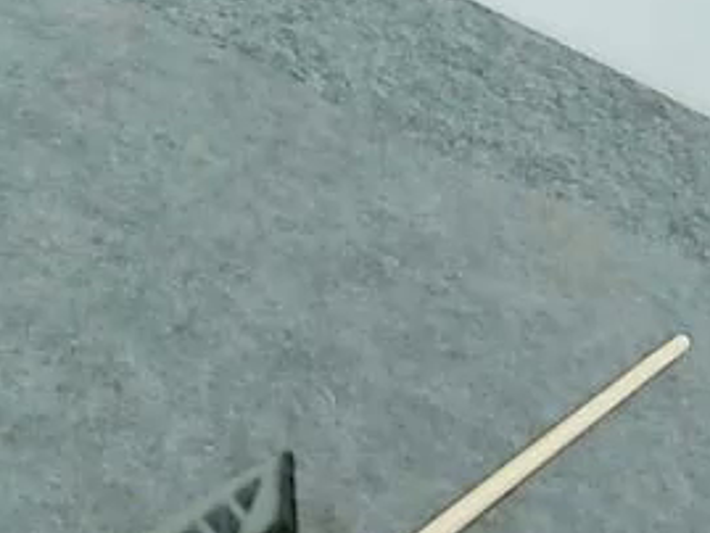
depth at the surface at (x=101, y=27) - 291 millimetres.
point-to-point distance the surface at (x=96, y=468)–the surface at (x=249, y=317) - 51 millimetres.
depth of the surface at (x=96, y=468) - 217 millimetres.
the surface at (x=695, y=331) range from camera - 329 millimetres.
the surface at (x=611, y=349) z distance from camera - 308 millimetres.
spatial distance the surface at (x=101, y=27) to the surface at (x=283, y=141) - 51 millimetres.
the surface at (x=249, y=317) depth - 253 millimetres.
